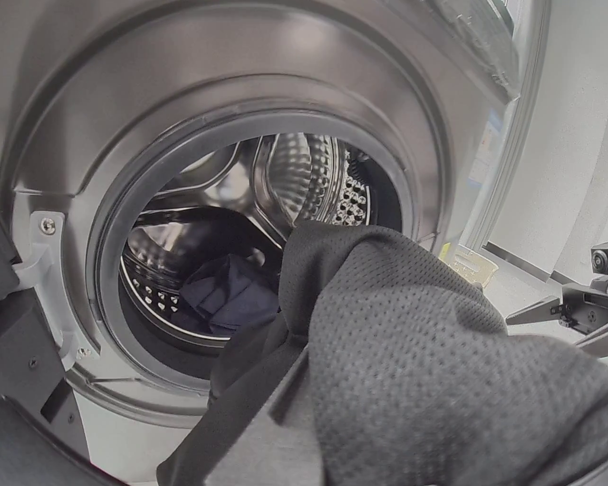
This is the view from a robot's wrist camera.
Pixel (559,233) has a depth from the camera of 1.42 metres.
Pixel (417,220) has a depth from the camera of 0.28 metres.
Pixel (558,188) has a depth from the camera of 1.37 metres.
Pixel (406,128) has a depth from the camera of 0.20 metres.
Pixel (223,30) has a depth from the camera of 0.10 metres.
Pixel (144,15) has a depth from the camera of 0.08 metres.
